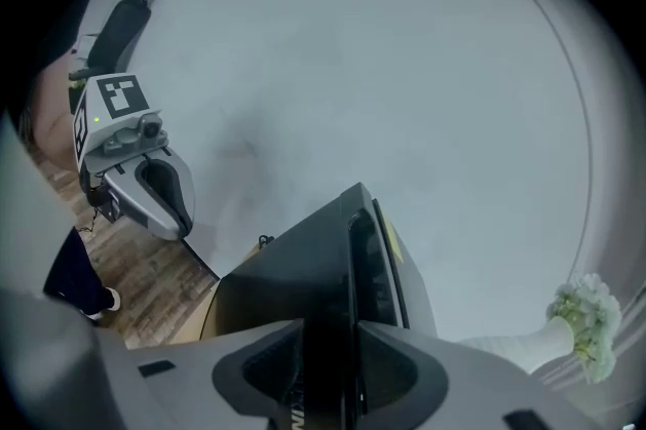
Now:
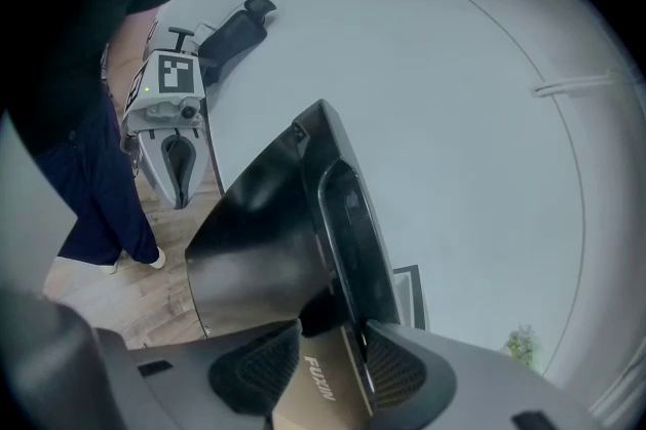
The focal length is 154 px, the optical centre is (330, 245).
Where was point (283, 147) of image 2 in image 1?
moved
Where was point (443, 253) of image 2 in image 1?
[420, 178]
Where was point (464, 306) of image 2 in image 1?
[464, 246]
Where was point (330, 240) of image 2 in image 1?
moved
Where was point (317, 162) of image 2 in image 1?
moved
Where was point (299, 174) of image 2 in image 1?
moved
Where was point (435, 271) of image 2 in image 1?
[416, 207]
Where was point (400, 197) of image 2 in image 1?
[331, 111]
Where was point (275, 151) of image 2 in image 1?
moved
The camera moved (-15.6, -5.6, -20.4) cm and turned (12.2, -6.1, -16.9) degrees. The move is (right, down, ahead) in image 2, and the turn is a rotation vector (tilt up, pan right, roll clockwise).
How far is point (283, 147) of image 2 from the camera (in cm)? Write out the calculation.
In image 1: it moved, so can't triangulate
Depth by eye ≈ 10.1 cm
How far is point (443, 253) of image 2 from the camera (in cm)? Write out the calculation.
In image 1: (420, 178)
Lens distortion: too large to triangulate
Depth by eye ≈ 57.8 cm
